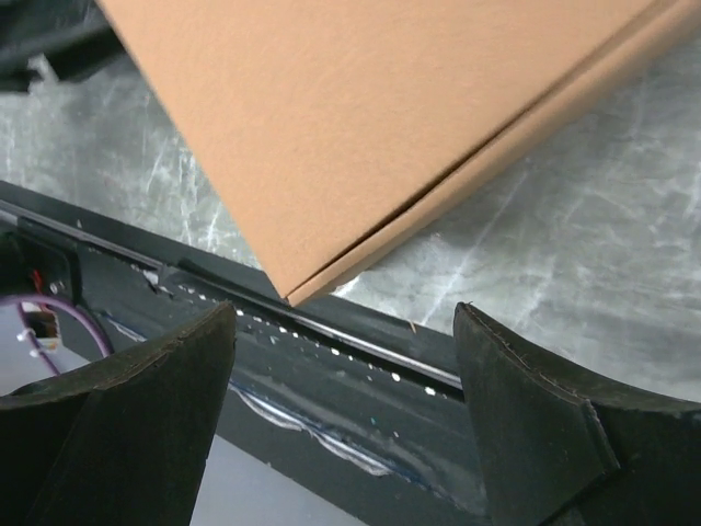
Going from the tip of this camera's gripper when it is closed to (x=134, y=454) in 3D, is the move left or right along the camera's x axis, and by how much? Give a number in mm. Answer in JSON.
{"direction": "left", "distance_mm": 38}

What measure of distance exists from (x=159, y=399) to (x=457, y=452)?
0.607 ft

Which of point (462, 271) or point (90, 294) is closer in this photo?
point (462, 271)

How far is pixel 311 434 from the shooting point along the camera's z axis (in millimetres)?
285

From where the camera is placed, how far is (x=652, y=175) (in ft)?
0.527

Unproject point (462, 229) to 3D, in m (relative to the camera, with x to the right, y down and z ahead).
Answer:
(0.049, -0.015, 0.204)

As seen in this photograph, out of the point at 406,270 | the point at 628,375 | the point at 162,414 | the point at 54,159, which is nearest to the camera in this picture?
the point at 162,414

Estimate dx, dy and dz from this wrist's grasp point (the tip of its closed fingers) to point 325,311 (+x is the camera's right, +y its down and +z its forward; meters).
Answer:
(-0.015, 0.013, 0.114)

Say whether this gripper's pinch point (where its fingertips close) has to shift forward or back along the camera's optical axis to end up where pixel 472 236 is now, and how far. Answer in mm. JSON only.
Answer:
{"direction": "forward", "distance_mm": 53}

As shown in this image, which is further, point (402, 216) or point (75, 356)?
point (75, 356)

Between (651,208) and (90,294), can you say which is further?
(90,294)

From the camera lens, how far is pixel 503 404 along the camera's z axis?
3.90 inches

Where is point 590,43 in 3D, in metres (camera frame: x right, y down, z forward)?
(0.061, -0.057, 0.111)

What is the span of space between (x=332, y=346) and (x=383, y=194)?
14.1 centimetres

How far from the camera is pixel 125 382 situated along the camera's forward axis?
0.264ft

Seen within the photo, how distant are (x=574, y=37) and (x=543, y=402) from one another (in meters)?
0.095

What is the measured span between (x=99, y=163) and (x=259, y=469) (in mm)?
278

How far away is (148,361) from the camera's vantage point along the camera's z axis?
0.305 feet

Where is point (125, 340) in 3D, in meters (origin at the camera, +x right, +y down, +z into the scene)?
(-0.211, 0.072, 0.386)

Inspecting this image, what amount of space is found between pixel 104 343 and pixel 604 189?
1.380ft

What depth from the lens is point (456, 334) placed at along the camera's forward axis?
5.83 inches

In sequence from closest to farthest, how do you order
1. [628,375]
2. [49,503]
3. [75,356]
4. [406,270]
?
1. [49,503]
2. [628,375]
3. [406,270]
4. [75,356]

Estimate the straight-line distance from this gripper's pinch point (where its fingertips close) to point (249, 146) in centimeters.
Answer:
8.0

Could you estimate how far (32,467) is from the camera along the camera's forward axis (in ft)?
0.192

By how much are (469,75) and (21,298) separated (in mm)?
494

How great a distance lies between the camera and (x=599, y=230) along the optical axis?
0.571ft

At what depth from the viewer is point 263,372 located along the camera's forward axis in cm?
30.1
